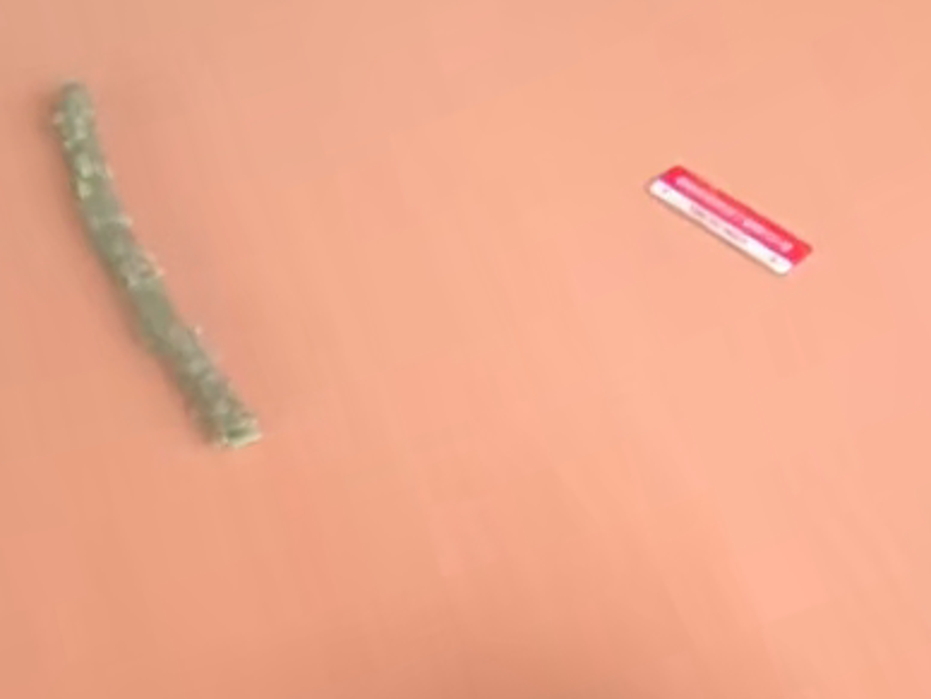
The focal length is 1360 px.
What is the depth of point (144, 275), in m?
0.54
